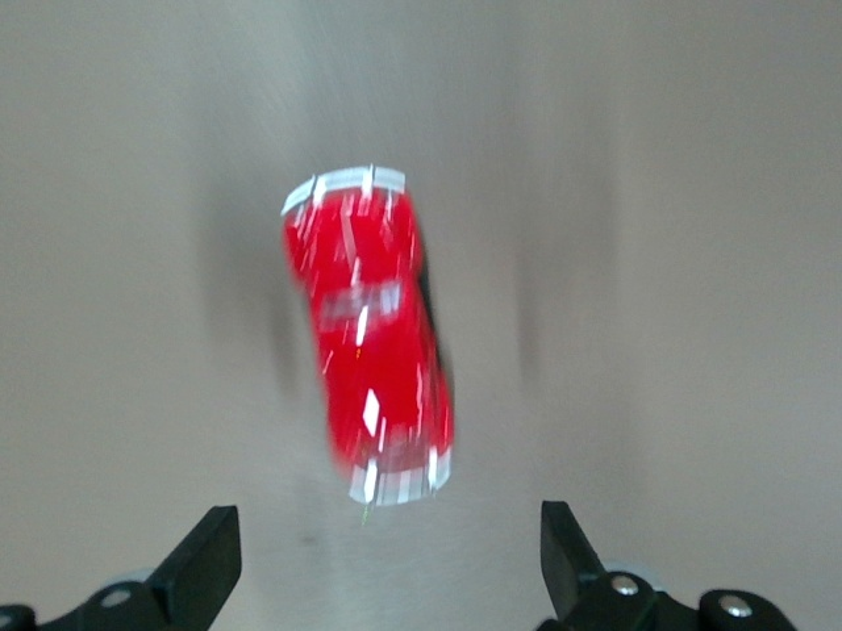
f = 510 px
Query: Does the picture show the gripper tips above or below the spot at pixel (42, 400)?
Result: Below.
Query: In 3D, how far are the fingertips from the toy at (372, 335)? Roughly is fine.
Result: 6 cm.
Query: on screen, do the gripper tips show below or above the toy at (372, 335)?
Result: Below.
